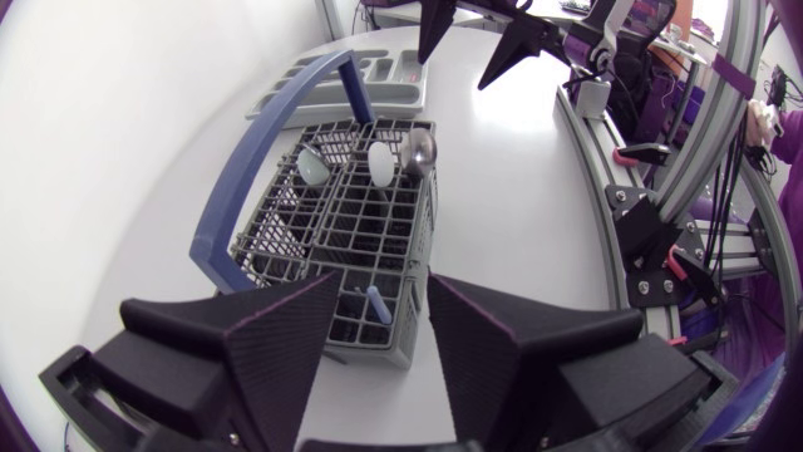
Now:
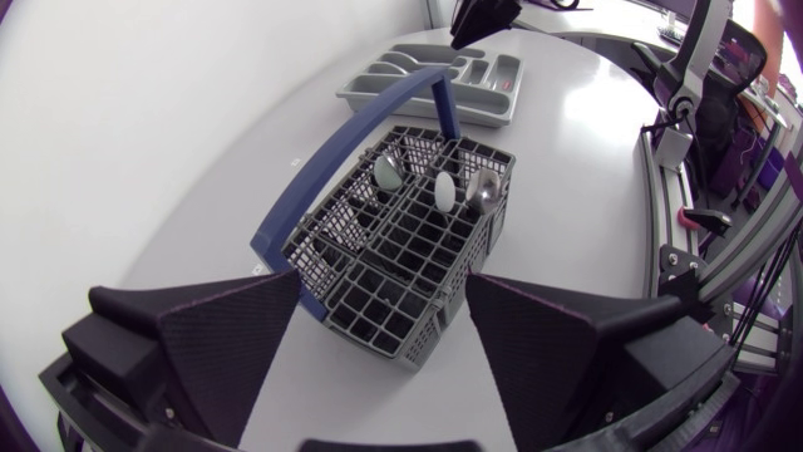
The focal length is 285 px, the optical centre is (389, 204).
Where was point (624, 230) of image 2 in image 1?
[560, 183]
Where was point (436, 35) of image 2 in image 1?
[337, 45]
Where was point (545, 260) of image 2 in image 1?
[490, 228]
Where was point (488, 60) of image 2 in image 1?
[392, 57]
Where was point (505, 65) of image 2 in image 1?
[409, 60]
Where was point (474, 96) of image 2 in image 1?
[384, 92]
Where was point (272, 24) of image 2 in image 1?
[178, 55]
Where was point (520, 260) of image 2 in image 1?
[465, 234]
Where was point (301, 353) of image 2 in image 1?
hidden
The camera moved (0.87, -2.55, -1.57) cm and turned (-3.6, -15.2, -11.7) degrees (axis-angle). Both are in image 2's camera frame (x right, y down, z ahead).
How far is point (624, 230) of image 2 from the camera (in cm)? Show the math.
In image 1: (560, 183)
Lens distortion: too large to triangulate
Depth by eye: about 29.1 cm
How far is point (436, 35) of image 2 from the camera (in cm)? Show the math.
In image 1: (337, 45)
Lens distortion: too large to triangulate
Depth by eye: about 83.8 cm
